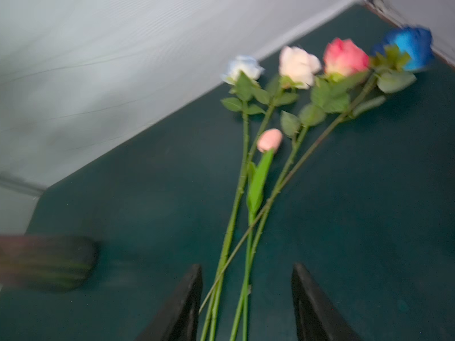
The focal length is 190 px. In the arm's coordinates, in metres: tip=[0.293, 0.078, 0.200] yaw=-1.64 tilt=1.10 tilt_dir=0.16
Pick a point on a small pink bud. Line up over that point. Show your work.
Small pink bud: pixel (270, 139)
Spot straight below the gripper: (304, 293)
Offset right in the picture ≈ -0.017 m
Offset up in the picture ≈ 0.218 m
Picture right, in the arm's axes = (cos(yaw), sin(yaw)) = (cos(-1.64), sin(-1.64)) = (-0.069, -0.998)
Picture up, in the arm's axes = (-sin(yaw), cos(yaw)) = (0.998, -0.069)
Move = offset right · picture right + offset up · picture up = -0.017 · (-0.069, -0.998) + 0.218 · (0.998, -0.069) = (0.219, 0.002) m
New position = tip + move = (0.293, 0.078) + (0.219, 0.002) = (0.512, 0.080) m
Length of the move = √(0.219² + 0.002²) = 0.219 m
Lined up already (within 0.02 m)? 0.219 ≥ 0.02, so no
